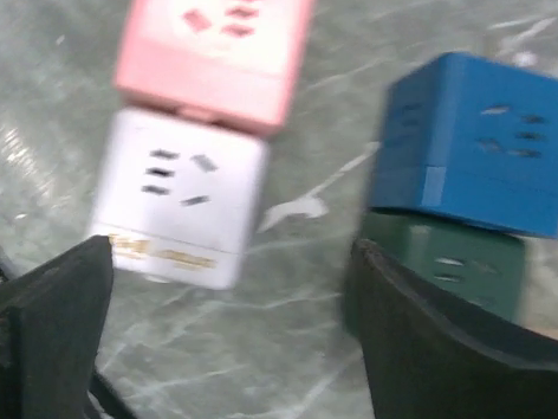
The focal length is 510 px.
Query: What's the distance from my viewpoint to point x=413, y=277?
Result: 112 millimetres
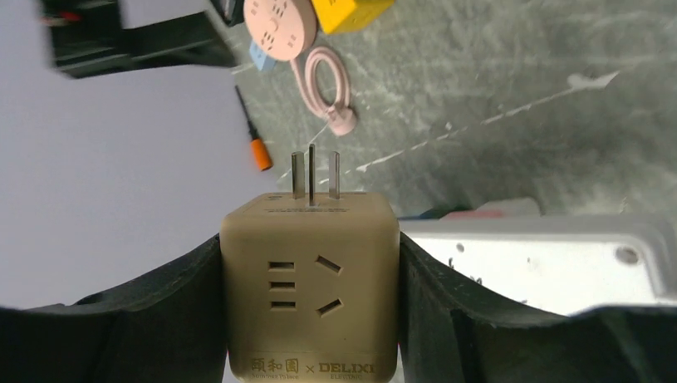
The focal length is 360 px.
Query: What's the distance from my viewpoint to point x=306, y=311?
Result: 110 millimetres
